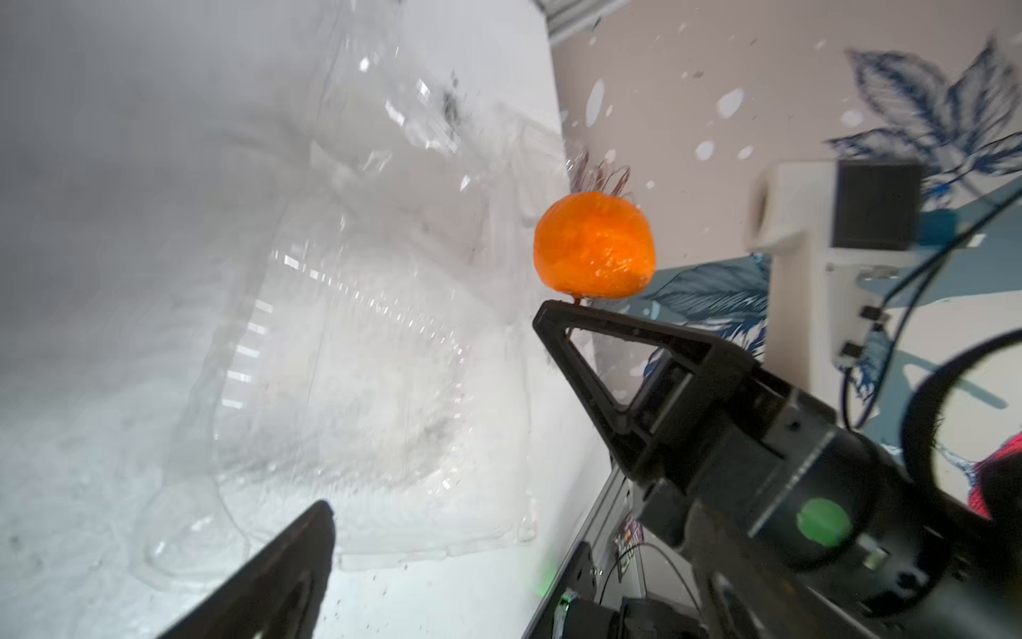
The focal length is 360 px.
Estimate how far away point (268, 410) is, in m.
0.189
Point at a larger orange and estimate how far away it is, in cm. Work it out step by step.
Pixel: (594, 254)
Edges: (534, 244), (653, 244)
Size in the image = 653 - 534 = 119 px
True size ≈ 5.2 cm
Distance = focal length · true size / size in the image = 360 · 5.2 / 119 = 15.7 cm
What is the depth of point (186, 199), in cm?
17.0
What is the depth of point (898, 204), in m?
0.121
